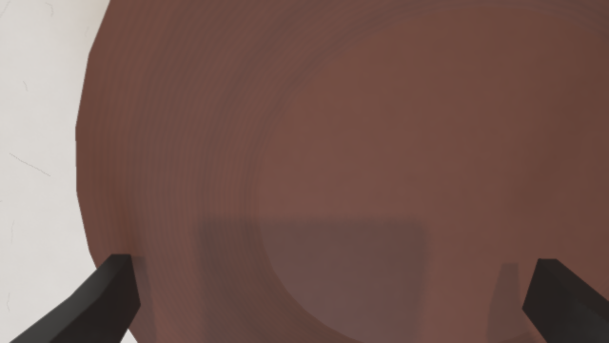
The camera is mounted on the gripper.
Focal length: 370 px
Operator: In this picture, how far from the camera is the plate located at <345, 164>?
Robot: 4.1 inches
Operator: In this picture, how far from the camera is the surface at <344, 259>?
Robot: 4.6 inches
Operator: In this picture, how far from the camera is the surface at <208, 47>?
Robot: 3.3 inches
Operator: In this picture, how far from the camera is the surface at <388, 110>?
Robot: 3.8 inches
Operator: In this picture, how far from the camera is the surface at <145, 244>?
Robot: 4.0 inches
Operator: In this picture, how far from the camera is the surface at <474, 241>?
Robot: 4.5 inches
